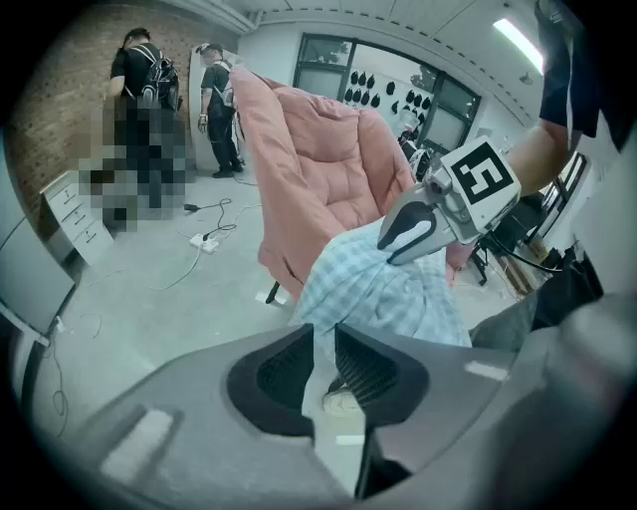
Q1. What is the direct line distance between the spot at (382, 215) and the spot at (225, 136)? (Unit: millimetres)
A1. About 2083 mm

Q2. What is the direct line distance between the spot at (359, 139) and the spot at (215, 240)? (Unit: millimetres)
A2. About 1036 mm

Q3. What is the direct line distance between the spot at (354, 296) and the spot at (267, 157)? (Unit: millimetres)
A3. About 224 mm

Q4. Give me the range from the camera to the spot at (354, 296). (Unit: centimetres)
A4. About 16.8 cm

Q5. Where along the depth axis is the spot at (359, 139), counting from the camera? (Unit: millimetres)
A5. About 527 mm

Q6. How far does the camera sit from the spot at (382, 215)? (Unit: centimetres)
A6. About 59.5 cm

